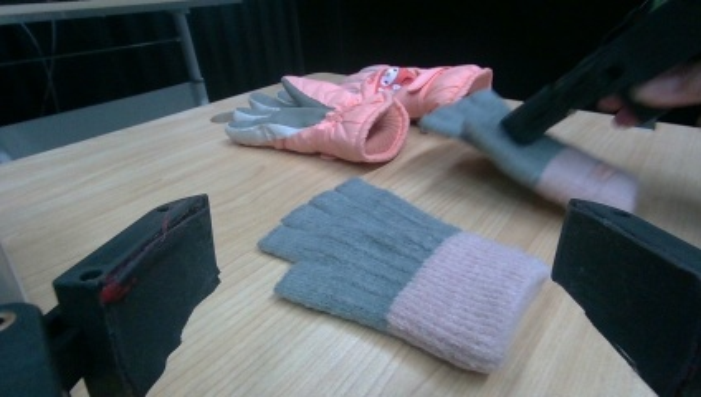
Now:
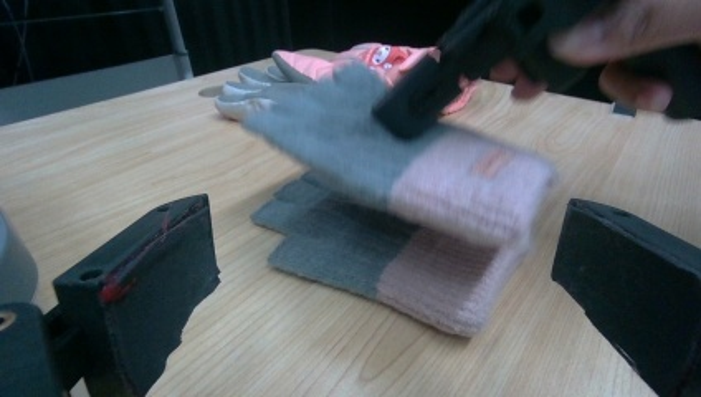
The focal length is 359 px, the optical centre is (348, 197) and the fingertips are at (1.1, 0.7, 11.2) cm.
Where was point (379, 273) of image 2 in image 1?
[389, 303]
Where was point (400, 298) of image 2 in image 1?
[412, 330]
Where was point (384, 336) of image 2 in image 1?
[395, 372]
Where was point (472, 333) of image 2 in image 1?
[489, 369]
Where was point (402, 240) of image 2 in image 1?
[414, 267]
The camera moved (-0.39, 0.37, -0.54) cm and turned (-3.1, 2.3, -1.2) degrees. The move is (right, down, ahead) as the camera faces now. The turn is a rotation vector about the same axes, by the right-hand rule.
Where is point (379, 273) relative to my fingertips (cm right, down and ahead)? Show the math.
Same point in image 1: (389, 303)
Lens distortion: small
With the camera's turn undone = (389, 303) rotated by (3.1, -2.3, 1.2) degrees = (372, 283)
Shift in y = 283 − 273 = 10 px
Pixels from centre = 283 − 197 = 86 px
Depth = (focal length × move down − pixels from centre × move ahead) / shift = (359 × 0.37 − 86 × (-0.54)) / 10 = (132.83 − (-46.44)) / 10 = 179.27 / 10 = 17.9 cm
Right of the camera = (x − centre x) × depth / focal length = (379 − 348) × 17.9 / 359 = 1.5 cm
Down from the camera = (y − centre y) × depth / focal length = (273 − 197) × 17.9 / 359 = 3.8 cm
Offset = (right, down, depth) − fingertips = (1.5, 3.8, 17.9) − (1.1, 0.7, 11.2) = (0.4, 3.1, 6.7) cm
Would closing now pinch that exact spot? no
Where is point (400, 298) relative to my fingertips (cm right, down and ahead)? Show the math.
Same point in image 1: (412, 330)
Lens distortion: small
With the camera's turn undone = (412, 330) rotated by (3.1, -2.3, 1.2) degrees = (394, 309)
Shift in y = 309 − 298 = 11 px
Pixels from centre = 309 − 197 = 112 px
Depth = (focal length × move down − pixels from centre × move ahead) / shift = (359 × 0.37 − 112 × (-0.54)) / 11 = (132.83 − (-60.48)) / 11 = 193.31 / 11 = 17.6 cm
Right of the camera = (x − centre x) × depth / focal length = (400 − 348) × 17.6 / 359 = 2.5 cm
Down from the camera = (y − centre y) × depth / focal length = (298 − 197) × 17.6 / 359 = 5.0 cm
Offset = (right, down, depth) − fingertips = (2.5, 5.0, 17.6) − (1.1, 0.7, 11.2) = (1.4, 4.3, 6.4) cm
Would closing now pinch that exact spot? no
